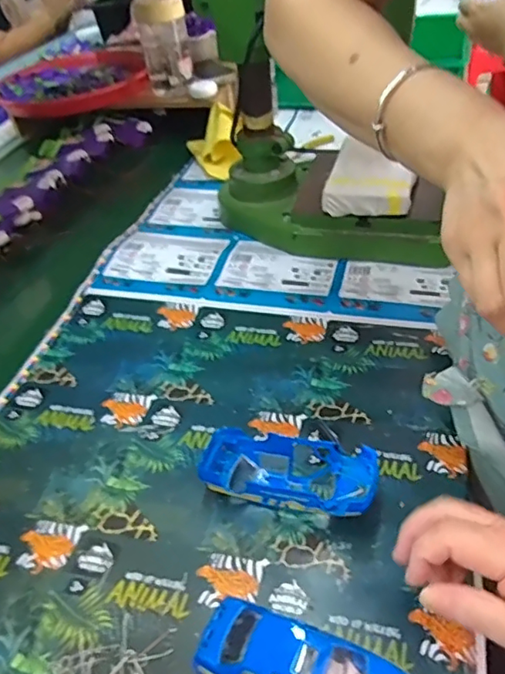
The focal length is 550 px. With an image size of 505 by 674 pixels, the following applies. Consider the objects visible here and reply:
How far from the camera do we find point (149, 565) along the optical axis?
39.7 cm

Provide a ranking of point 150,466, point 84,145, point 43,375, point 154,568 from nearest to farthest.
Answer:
point 154,568 → point 150,466 → point 43,375 → point 84,145

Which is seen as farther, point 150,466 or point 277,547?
point 150,466

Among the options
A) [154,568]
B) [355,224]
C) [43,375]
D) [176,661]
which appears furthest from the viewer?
[355,224]

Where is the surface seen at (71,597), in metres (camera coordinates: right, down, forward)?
(-0.128, 0.184, 0.386)

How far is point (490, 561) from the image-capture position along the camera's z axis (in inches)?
11.67

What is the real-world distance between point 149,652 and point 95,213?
0.683 metres

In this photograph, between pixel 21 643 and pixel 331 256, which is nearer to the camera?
pixel 21 643

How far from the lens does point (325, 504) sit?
0.396m

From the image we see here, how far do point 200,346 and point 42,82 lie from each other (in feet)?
2.767

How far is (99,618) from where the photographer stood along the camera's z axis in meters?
0.371

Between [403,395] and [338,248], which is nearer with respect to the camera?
[403,395]

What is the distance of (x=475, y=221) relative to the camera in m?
0.283

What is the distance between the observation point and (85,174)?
3.004ft

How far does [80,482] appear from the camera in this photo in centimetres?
46.2

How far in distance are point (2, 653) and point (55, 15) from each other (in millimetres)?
1992

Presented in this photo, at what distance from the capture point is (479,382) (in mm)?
422

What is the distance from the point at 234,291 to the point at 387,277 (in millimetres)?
179

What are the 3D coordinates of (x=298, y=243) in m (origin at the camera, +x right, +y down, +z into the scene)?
(0.057, -0.115, 0.678)

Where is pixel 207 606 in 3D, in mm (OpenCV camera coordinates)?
(-30, 183, 368)

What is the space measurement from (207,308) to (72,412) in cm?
18.9

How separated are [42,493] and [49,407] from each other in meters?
0.099

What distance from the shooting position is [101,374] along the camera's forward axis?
56.0cm
